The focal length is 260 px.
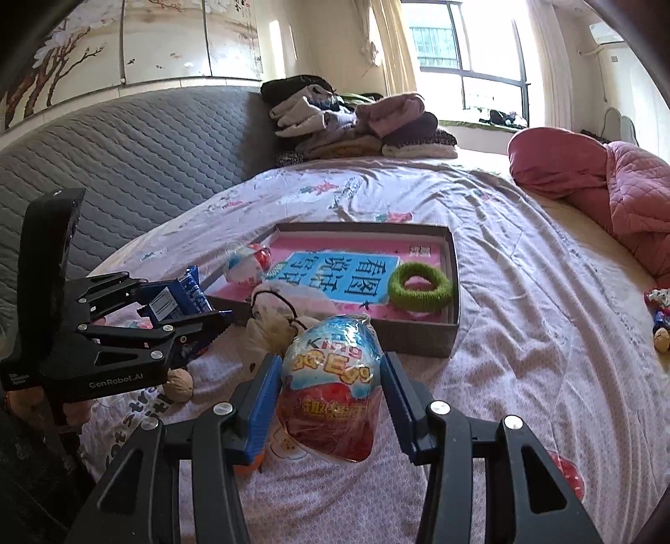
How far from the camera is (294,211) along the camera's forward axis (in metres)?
0.566

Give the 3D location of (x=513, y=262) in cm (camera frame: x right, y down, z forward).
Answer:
(24.7, -4.1, 28.7)

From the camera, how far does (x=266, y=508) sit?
12.0 centimetres

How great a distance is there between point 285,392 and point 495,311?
233mm

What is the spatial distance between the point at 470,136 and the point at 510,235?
2629mm

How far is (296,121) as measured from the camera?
116.8cm

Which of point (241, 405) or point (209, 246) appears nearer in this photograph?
point (241, 405)

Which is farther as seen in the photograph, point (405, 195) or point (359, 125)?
point (359, 125)

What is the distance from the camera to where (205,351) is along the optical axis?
0.245m

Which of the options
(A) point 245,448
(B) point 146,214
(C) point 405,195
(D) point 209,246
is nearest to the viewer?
(A) point 245,448

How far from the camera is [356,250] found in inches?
15.04

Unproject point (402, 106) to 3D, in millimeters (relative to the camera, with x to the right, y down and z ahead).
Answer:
(340, -906, 975)

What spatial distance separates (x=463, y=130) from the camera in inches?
82.50

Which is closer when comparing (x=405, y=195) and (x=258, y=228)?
(x=258, y=228)

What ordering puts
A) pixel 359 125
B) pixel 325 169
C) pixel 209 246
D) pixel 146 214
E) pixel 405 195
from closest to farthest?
pixel 209 246 < pixel 405 195 < pixel 146 214 < pixel 325 169 < pixel 359 125

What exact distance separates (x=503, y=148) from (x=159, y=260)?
3.094m

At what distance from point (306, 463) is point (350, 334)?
0.341ft

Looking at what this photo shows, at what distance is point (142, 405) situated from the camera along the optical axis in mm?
188

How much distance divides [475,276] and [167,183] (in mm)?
991

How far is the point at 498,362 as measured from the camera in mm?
186

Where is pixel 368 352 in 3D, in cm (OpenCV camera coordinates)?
(1.7, 2.8, 11.9)

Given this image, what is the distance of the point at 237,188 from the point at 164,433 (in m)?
0.940

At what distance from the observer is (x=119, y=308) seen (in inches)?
6.22
